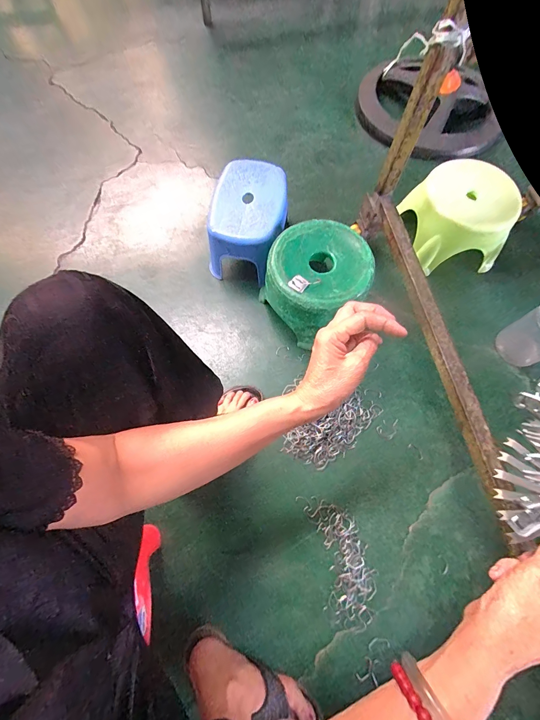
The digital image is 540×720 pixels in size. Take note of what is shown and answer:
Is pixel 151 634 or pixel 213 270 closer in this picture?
pixel 151 634

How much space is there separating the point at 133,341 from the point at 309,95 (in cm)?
127.6

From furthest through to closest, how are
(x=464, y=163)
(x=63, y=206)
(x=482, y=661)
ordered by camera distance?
1. (x=63, y=206)
2. (x=464, y=163)
3. (x=482, y=661)

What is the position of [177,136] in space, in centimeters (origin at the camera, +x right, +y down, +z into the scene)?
(-30.5, -74.0, 103.0)

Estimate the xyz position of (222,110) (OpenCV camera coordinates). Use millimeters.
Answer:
(-171, -895, 1115)

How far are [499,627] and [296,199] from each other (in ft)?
3.238

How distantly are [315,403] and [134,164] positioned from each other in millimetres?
1017

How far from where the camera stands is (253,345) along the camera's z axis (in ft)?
2.383

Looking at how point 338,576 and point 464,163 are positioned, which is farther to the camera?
point 464,163

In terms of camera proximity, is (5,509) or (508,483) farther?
(508,483)

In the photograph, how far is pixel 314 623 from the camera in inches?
21.44

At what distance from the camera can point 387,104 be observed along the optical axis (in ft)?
3.603

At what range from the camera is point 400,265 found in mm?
636

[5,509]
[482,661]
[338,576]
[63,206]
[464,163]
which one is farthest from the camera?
[63,206]

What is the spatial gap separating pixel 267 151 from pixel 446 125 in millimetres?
573

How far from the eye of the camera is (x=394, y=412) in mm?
679

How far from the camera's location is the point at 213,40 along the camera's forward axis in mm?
1318

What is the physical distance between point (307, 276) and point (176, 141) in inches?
30.61

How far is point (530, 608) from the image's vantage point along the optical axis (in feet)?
0.758

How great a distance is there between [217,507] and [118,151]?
41.53 inches

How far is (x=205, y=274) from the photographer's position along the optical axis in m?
0.791

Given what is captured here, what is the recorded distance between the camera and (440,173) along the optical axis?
0.758m

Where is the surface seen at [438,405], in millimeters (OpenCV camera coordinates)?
(373, 101, 689)
